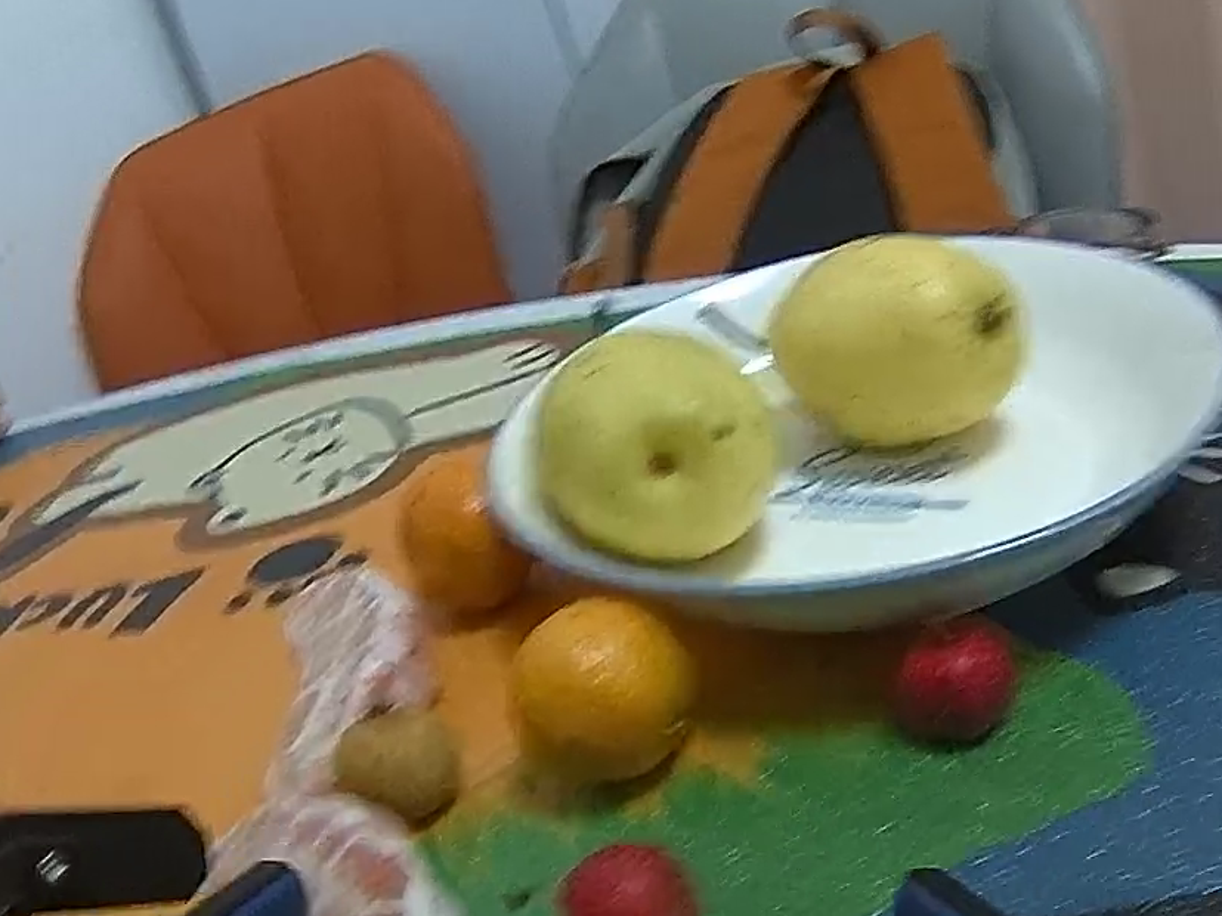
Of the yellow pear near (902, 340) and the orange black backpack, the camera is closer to the yellow pear.
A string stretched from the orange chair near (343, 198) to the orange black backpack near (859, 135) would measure 620 mm.
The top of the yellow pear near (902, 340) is 65 mm above the table.
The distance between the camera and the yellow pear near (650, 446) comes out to 254 mm.
